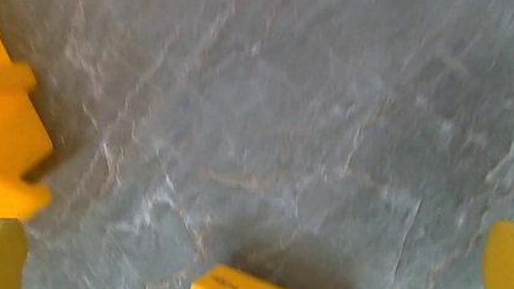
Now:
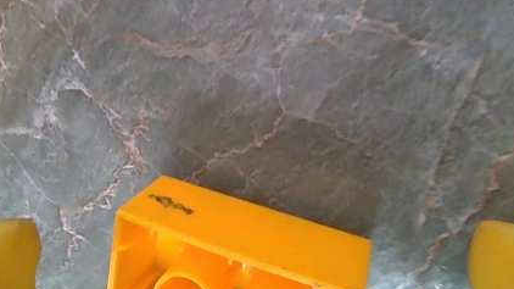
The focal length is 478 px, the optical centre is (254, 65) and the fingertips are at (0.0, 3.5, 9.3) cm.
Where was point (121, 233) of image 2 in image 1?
out of view
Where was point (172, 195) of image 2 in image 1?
[225, 277]
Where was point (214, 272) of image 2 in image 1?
out of view
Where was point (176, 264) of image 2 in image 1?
out of view
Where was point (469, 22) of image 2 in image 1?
[412, 177]
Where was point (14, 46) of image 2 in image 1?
[126, 169]
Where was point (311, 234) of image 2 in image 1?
out of view
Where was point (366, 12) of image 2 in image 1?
[350, 166]
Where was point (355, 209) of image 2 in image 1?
out of view
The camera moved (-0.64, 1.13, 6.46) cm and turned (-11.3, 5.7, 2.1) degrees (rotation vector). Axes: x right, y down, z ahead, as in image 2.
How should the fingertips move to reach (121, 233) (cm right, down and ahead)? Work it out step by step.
Same point in image 1: out of view, so can't triangulate
Depth ≈ 9.4 cm
Right of the camera = (x − centre x) × depth ÷ focal length = (121 − 254) × 9.4 ÷ 478 = -2.6 cm
Down from the camera = (y − centre y) × depth ÷ focal length = (233 − 65) × 9.4 ÷ 478 = 3.3 cm
Offset = (right, down, depth) − fingertips = (-2.6, 3.3, 9.4) − (0.0, 3.5, 9.3) = (-2.6, -0.2, 0.1) cm
If I closed now, would that point be between the fingertips? maybe
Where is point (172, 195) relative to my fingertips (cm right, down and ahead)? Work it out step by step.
Same point in image 1: (225, 277)
Lens distortion: small, but the parallax is too slight for a reliable depth
Depth ≈ 10.3 cm
Right of the camera = (x − centre x) × depth ÷ focal length = (172 − 254) × 10.3 ÷ 478 = -1.8 cm
Down from the camera = (y − centre y) × depth ÷ focal length = (195 − 65) × 10.3 ÷ 478 = 2.8 cm
Offset = (right, down, depth) − fingertips = (-1.8, 2.8, 10.3) − (0.0, 3.5, 9.3) = (-1.8, -0.7, 1.0) cm
If I closed now, would that point be between the fingertips? maybe
